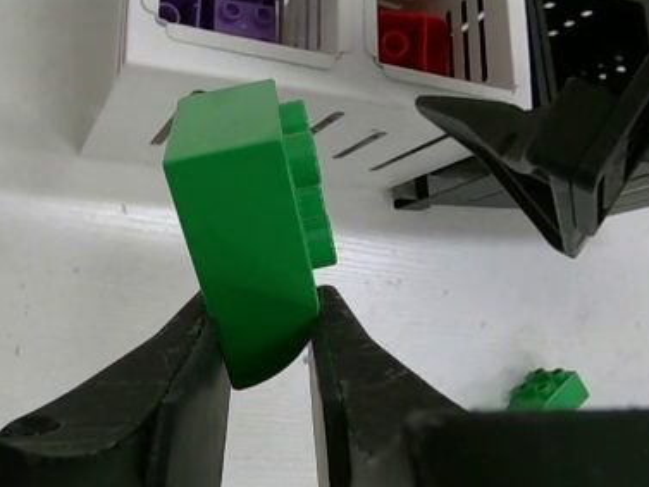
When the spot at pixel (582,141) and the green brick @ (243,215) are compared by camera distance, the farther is the spot at pixel (582,141).
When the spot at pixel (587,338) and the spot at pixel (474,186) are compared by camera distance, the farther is the spot at pixel (587,338).
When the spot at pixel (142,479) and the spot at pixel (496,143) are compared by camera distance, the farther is the spot at pixel (496,143).
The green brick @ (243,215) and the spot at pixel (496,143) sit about 11.6 cm from each other.
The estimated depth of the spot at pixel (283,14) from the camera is 33.1 cm.
